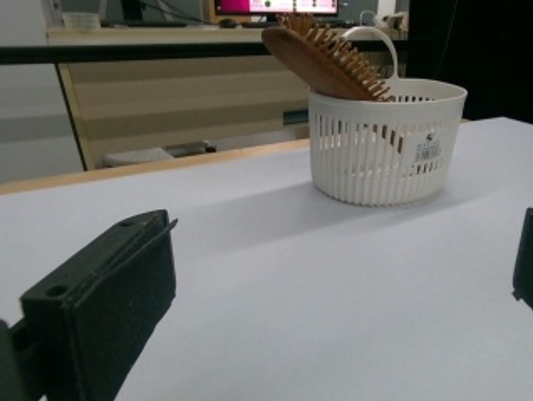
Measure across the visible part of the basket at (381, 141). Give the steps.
Physical size ≈ 14.4 cm
Opposite edges: (308, 102), (455, 139)
Size in the image = √((455 - 308)² + (139 - 102)²) = 152 px
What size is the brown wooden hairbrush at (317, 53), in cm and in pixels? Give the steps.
Physical size ≈ 9.4 cm
Opposite edges: (282, 24), (372, 99)
Size in the image = √((372 - 282)² + (99 - 24)²) = 117 px
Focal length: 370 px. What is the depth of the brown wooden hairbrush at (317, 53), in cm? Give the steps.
Depth = focal length × physical size / size in the image = 370 × 9.4 / 117 = 29.7 cm
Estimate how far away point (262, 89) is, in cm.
151.2
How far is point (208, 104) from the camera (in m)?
1.441
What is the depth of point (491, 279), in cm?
25.6
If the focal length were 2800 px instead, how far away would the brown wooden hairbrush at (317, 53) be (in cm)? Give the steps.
Depth = focal length × physical size / size in the image = 2800 × 9.4 / 117 = 225.0 cm
